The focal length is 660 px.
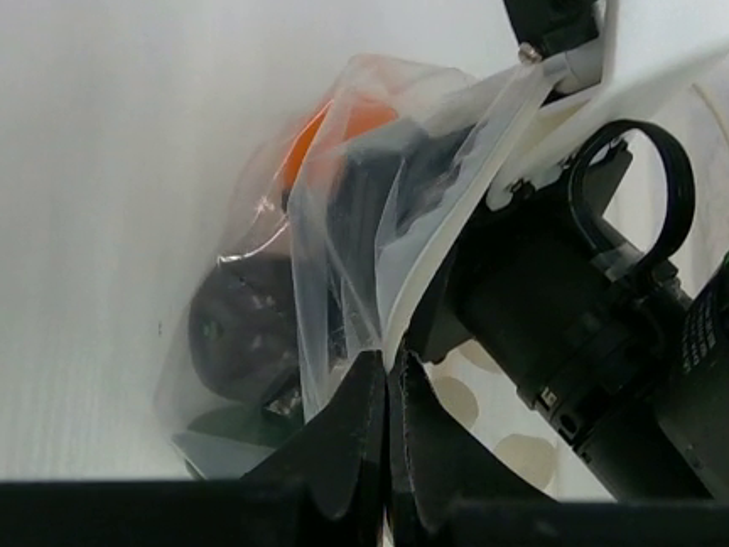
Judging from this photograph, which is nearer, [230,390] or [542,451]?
[230,390]

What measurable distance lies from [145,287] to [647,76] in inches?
8.84

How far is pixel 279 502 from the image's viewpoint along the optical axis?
0.036 meters

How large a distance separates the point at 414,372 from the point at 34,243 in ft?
0.702

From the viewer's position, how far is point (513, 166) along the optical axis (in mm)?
177

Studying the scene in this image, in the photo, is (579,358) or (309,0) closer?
(579,358)

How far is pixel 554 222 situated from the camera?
19.4cm

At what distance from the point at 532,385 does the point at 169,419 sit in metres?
0.173

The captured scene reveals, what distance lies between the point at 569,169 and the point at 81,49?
22.6 cm

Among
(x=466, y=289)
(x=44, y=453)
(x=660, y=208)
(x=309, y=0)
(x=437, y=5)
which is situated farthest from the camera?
(x=660, y=208)

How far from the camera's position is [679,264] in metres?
0.441

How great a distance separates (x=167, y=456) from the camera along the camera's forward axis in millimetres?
290

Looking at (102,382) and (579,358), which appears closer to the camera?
(579,358)

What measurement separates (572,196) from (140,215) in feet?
0.636

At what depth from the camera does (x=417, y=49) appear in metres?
0.377

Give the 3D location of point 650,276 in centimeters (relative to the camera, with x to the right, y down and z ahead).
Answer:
(7.9, 0.1, 18.0)

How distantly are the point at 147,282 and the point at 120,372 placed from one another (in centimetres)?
4.1

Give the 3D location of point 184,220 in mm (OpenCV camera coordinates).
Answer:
(-83, -24, 307)

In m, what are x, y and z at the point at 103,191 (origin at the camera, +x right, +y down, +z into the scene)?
(-0.115, -0.036, 0.294)

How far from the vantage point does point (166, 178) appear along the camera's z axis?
0.306 meters

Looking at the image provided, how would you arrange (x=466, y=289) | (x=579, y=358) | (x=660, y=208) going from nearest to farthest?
(x=579, y=358), (x=466, y=289), (x=660, y=208)

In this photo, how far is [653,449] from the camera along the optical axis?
0.165 m

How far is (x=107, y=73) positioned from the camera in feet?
0.988
